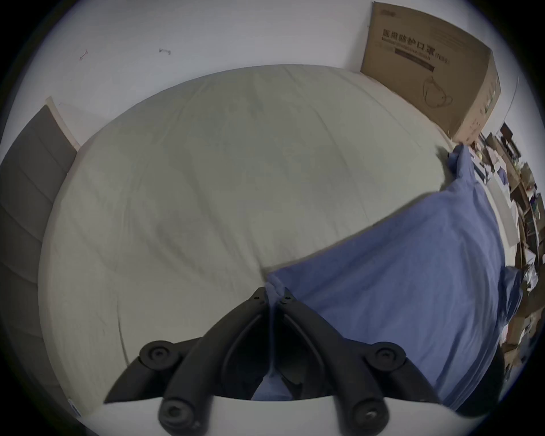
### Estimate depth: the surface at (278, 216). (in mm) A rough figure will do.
147 millimeters.

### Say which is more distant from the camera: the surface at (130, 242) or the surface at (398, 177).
The surface at (398, 177).

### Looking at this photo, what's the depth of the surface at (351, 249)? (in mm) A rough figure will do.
137 millimeters.

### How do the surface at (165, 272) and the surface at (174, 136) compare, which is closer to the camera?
The surface at (165, 272).

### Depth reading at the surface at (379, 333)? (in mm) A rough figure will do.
126 millimeters.

